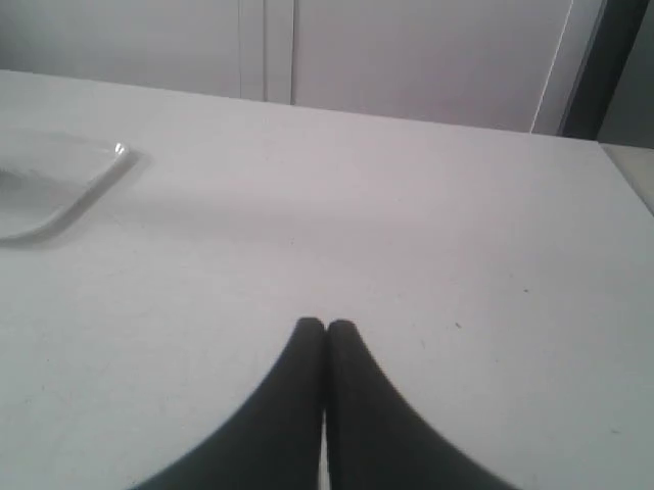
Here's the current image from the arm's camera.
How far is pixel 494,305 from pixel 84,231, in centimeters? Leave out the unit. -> 34.3
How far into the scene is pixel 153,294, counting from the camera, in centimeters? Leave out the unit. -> 37.3
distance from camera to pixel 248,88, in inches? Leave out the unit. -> 46.1
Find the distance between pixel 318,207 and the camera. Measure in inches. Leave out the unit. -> 19.3
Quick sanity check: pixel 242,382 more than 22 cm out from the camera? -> yes
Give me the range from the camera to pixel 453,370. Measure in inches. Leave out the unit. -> 13.0
